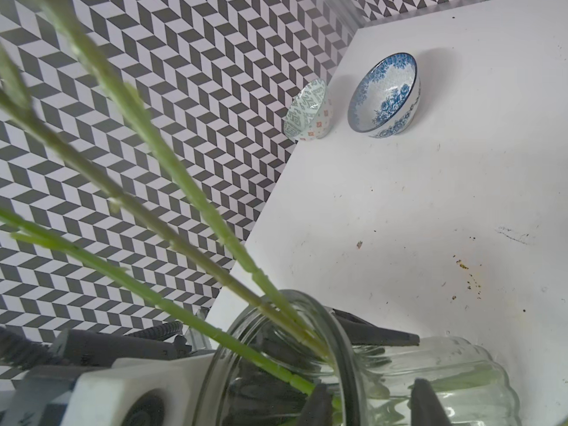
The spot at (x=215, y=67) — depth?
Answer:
The camera is 23.3in from the spot at (x=215, y=67).
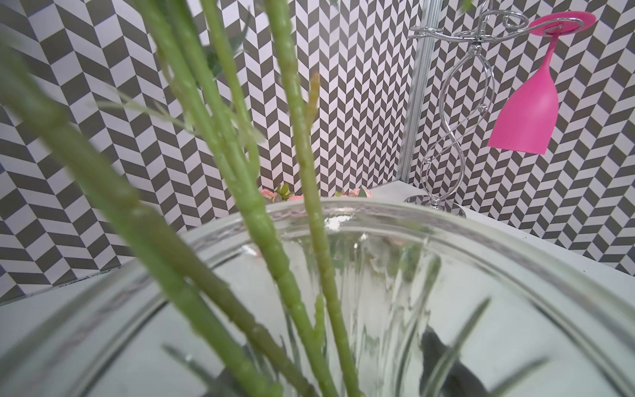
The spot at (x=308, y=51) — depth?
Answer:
The camera is 17.0in from the spot at (x=308, y=51).
